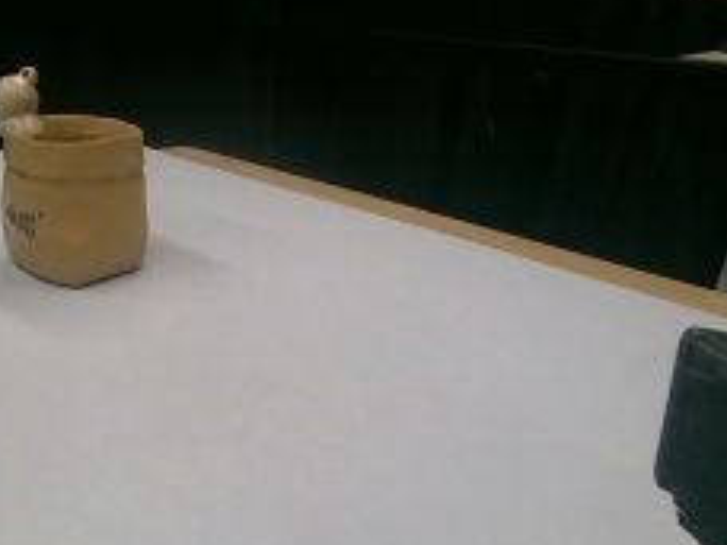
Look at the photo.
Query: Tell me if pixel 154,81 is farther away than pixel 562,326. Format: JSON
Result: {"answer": true}
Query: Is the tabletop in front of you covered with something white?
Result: Yes, the tabletop has a white covering.
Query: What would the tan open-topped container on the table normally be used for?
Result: Holding small items, such as pens
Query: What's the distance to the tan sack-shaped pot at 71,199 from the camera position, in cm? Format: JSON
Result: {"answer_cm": 33.4}
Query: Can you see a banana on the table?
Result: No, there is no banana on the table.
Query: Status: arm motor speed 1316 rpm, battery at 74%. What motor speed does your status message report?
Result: 1316 rpm
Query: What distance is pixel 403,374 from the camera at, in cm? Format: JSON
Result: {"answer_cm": 30.7}
